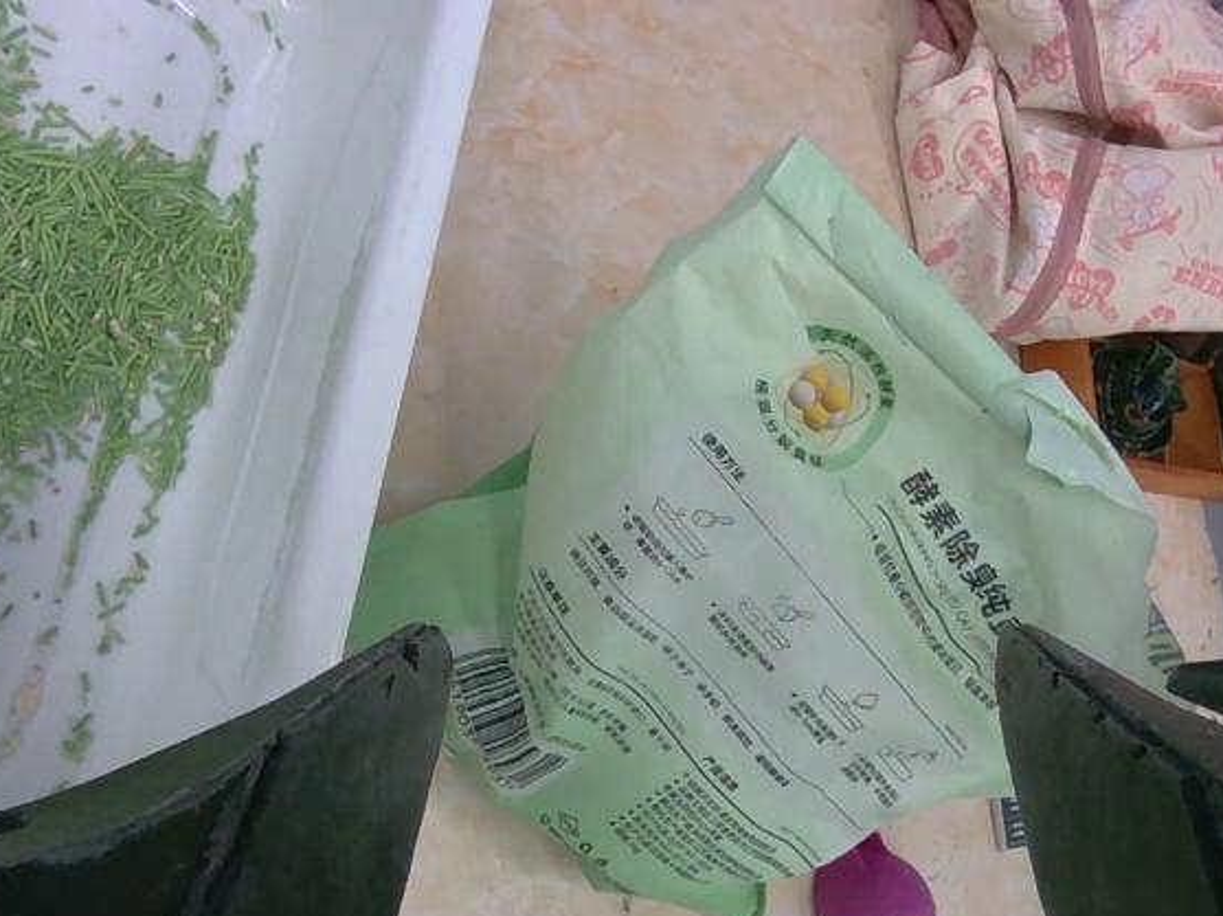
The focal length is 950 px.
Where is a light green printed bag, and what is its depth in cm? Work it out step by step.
Pixel: (824, 495)
Edge pixels: (541, 827), (1014, 368)
Span in the image = √((1014 − 541)² + (827 − 368)²) = 659 px
True span ≈ 23.4 cm
Distance from the camera = focal length × true span / span in the image = 950 × 23.4 / 659 = 33.7 cm
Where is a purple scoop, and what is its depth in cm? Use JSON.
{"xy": [877, 910], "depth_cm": 45.7}
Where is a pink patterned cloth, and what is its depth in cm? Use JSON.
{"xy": [1127, 185], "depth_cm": 58.4}
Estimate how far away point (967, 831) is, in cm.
54.9
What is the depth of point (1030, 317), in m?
0.588
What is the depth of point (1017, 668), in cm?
13.8
